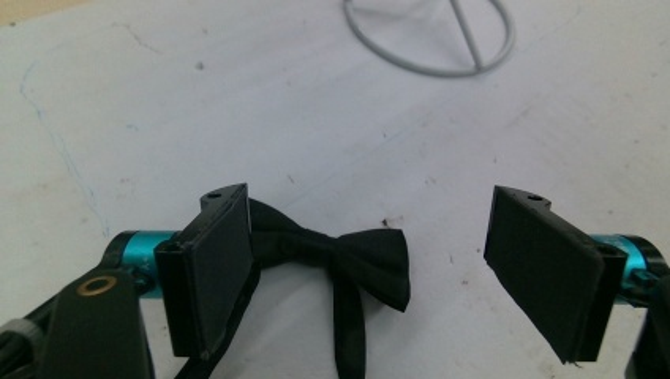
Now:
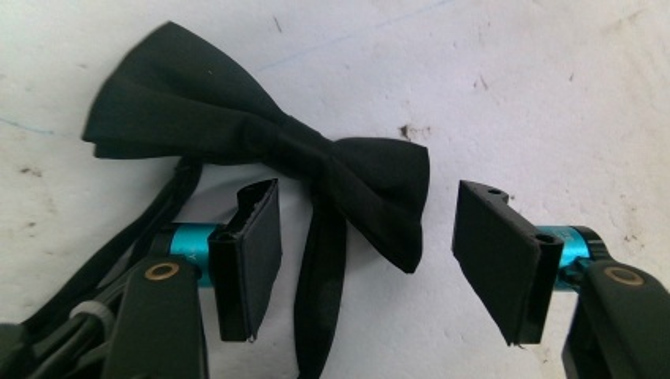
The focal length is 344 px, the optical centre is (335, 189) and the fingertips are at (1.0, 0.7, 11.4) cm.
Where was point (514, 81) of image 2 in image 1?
[453, 173]
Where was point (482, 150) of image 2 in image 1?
[444, 223]
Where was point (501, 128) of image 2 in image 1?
[454, 205]
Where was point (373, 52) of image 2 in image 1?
[352, 180]
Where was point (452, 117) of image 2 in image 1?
[416, 206]
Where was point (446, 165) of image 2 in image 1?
[421, 238]
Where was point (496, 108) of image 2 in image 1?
[446, 193]
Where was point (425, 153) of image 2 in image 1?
[401, 233]
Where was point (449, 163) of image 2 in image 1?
[423, 236]
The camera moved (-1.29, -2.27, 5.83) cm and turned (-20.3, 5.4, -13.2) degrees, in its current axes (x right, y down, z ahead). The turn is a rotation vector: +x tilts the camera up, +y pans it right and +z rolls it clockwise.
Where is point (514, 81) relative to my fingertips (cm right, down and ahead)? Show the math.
Same point in image 1: (453, 173)
Lens distortion: small
With the camera's turn undone = (453, 173) rotated by (20.3, -5.4, 13.2) degrees = (439, 73)
Shift in x = 439 − 514 = -75 px
Pixels from centre = 439 − 335 = 104 px
Depth = (focal length × move right − pixels from centre × move ahead) / shift = (344 × (-1.29) − 104 × 5.83) / (-75) = (-443.76 − 606.32) / (-75) = -1050.08 / (-75) = 14.0 cm
Right of the camera = (x − centre x) × depth / focal length = (514 − 335) × 14.0 / 344 = 7.3 cm
Down from the camera = (y − centre y) × depth / focal length = (81 − 189) × 14.0 / 344 = -4.4 cm
From the fingertips = (right, down, depth) − fingertips = (7.3, -4.4, 14.0) − (1.0, 0.7, 11.4) = (6.3, -5.1, 2.6) cm
Between the fingers? no
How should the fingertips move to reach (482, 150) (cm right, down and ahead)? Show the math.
Same point in image 1: (444, 223)
Lens distortion: small
With the camera's turn undone = (444, 223) rotated by (20.3, -5.4, 13.2) degrees = (414, 121)
Shift in x = 414 − 482 = -68 px
Pixels from centre = 414 − 335 = 79 px
Depth = (focal length × move right − pixels from centre × move ahead) / shift = (344 × (-1.29) − 79 × 5.83) / (-68) = (-443.76 − 460.57) / (-68) = -904.33 / (-68) = 13.3 cm
Right of the camera = (x − centre x) × depth / focal length = (482 − 335) × 13.3 / 344 = 5.7 cm
Down from the camera = (y − centre y) × depth / focal length = (150 − 189) × 13.3 / 344 = -1.5 cm
From the fingertips = (right, down, depth) − fingertips = (5.7, -1.5, 13.3) − (1.0, 0.7, 11.4) = (4.7, -2.2, 1.9) cm
Between the fingers? no
